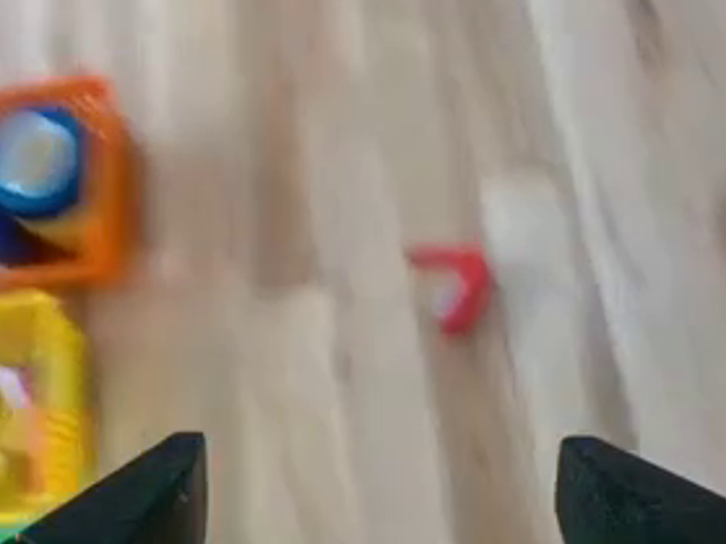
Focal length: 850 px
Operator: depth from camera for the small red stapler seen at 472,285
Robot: approximately 40.0 cm
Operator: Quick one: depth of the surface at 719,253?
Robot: approximately 39.1 cm
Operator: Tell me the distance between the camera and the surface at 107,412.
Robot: approximately 44.6 cm
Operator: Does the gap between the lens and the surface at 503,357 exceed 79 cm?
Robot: no
